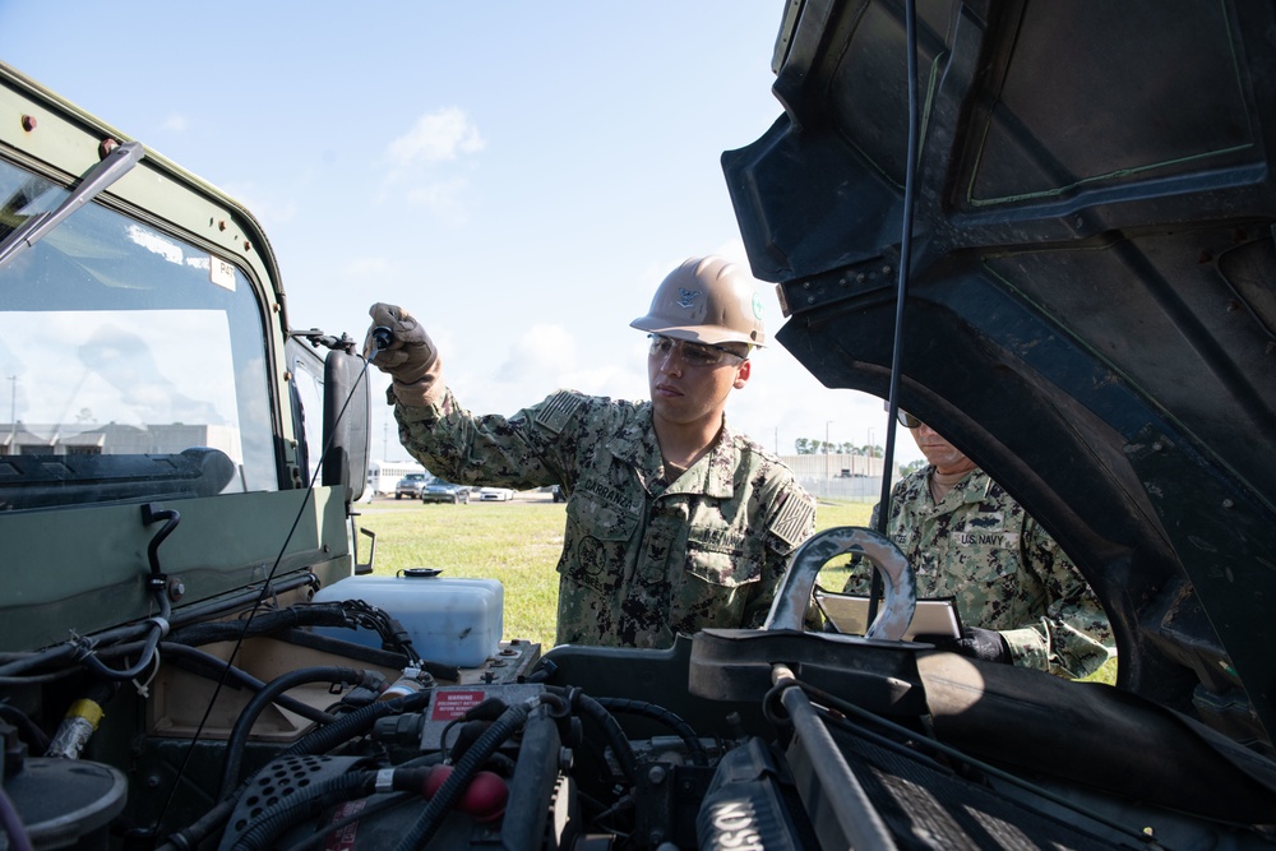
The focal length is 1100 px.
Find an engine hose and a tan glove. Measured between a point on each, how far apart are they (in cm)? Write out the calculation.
Engine hose: at (262, 624), depth ≈ 138.8 cm
Tan glove: at (406, 356), depth ≈ 166.9 cm
Offset in the image plane ≈ 37.6 cm
Depth offset = 166.9 − 138.8 = 28.1 cm
Straight-line distance = √(offset in the image plane² + depth offset²) = √(37.6² + 28.1²) = 46.9 cm
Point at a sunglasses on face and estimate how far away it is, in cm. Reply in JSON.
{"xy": [690, 351], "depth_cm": 189.6}
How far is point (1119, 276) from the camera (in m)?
1.000
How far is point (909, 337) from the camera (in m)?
1.141
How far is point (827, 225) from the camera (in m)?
1.151
